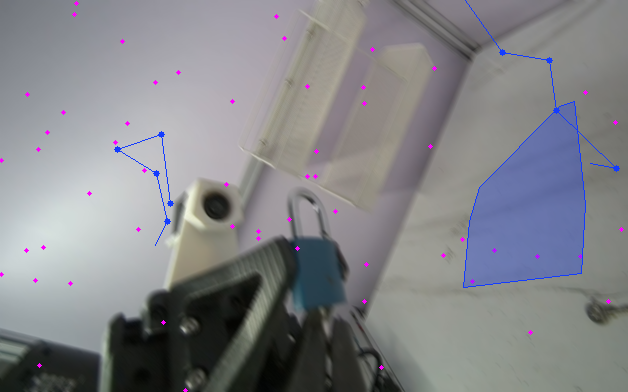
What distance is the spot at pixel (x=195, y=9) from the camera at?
54.3 centimeters
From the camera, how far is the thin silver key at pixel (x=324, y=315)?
10.0 centimeters
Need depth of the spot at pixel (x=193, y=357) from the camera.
11.2 centimeters
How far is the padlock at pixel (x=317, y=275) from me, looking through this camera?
10.0 centimeters
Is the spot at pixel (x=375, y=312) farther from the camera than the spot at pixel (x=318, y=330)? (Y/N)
Y
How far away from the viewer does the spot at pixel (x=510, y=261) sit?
35.8 centimeters
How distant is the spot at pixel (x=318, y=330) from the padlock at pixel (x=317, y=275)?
1.9 centimeters
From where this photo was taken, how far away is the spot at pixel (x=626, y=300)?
24.0 centimeters
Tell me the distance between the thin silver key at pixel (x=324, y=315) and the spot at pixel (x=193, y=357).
6.0 centimeters
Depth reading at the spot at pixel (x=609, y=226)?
27.0 centimeters
